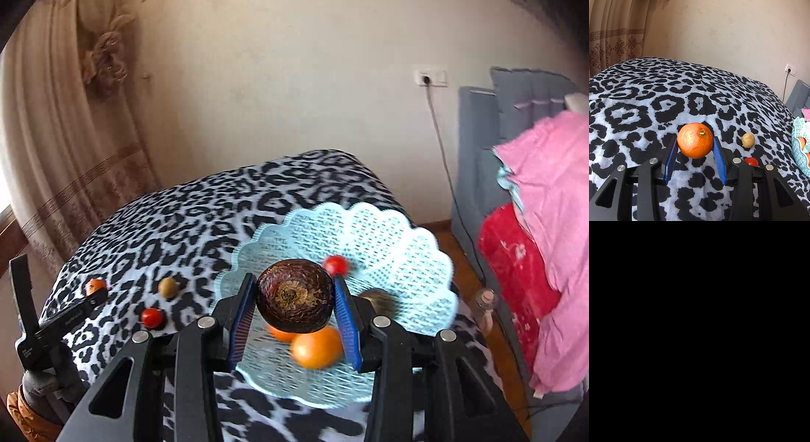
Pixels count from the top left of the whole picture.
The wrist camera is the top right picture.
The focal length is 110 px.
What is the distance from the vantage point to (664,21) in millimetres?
717

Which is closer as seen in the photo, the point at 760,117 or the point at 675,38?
the point at 760,117

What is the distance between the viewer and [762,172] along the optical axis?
0.064 m

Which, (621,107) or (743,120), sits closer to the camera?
(621,107)

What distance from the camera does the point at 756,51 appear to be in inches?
32.46

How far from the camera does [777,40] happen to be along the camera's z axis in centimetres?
71.7

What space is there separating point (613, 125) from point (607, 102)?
0.188 feet

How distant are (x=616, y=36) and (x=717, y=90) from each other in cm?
76.5

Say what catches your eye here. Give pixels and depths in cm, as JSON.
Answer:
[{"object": "blanket", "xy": [624, 109], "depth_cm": 17.7}]

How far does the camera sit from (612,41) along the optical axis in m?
0.463

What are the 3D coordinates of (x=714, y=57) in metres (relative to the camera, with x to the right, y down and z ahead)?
(0.133, -0.468, 0.904)

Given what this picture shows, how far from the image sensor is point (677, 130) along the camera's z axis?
0.183m

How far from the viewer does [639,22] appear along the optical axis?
2.149 feet

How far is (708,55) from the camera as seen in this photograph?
0.899 meters

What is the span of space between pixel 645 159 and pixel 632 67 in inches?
13.24

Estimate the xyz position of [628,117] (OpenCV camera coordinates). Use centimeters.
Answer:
(-12.7, 1.3, 17.0)

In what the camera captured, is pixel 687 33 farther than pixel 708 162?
Yes

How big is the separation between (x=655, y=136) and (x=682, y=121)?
59 mm
